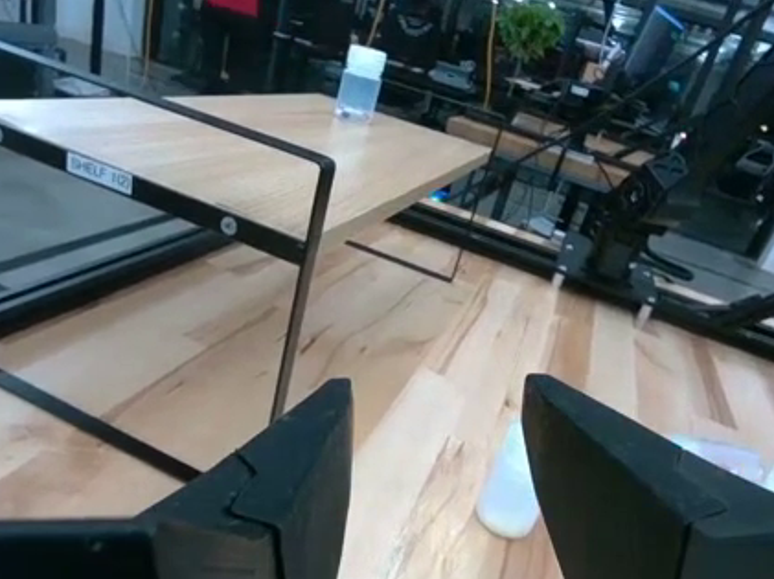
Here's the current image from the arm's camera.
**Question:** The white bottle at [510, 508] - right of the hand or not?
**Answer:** Yep.

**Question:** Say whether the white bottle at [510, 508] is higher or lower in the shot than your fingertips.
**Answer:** Lower.

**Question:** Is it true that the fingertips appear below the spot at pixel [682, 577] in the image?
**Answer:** Nope.

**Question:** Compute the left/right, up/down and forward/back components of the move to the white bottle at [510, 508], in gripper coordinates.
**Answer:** 0.058 meters right, then 0.159 meters down, then 0.167 meters forward.

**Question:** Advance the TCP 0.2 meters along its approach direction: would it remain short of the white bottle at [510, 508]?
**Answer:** Nope.

